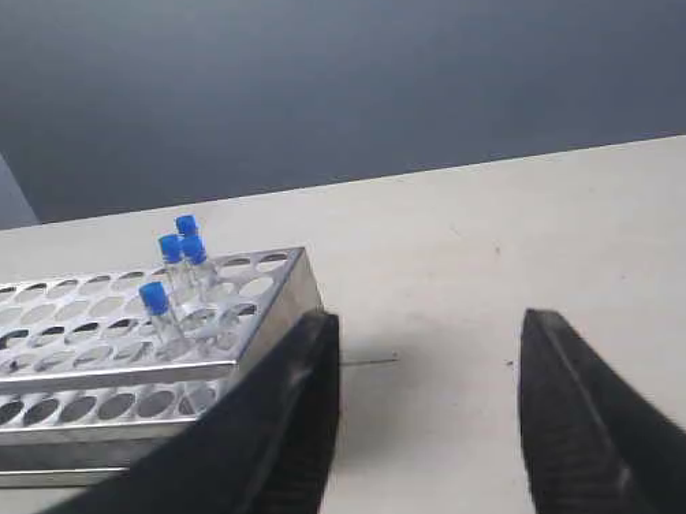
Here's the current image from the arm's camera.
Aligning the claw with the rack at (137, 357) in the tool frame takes 15.9 centimetres left and 14.9 centimetres down.
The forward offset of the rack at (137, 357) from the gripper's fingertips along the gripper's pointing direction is 21.3 centimetres.
